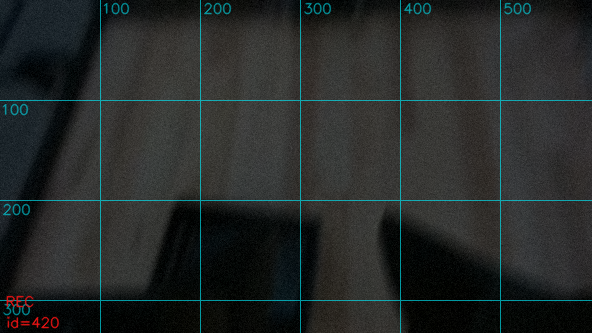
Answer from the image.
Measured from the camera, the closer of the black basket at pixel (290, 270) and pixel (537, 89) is the black basket at pixel (290, 270).
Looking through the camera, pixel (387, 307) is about 0.334 m away.
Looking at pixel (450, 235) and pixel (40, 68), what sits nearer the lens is pixel (450, 235).
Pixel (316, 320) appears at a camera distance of 0.336 m.
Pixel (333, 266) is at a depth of 0.355 m.
